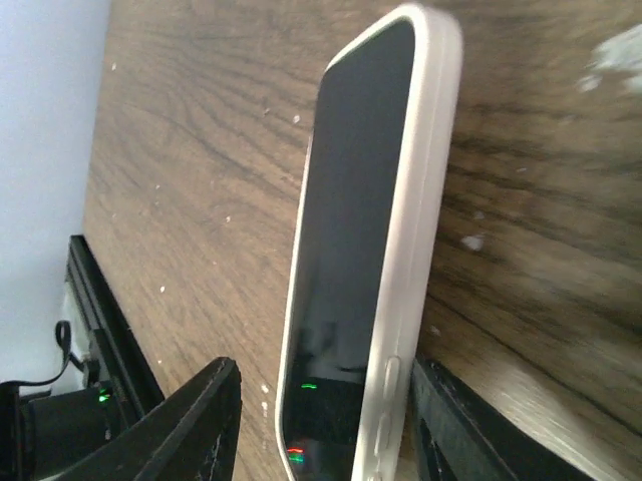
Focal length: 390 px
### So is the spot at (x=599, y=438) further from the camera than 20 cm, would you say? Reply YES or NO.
NO.

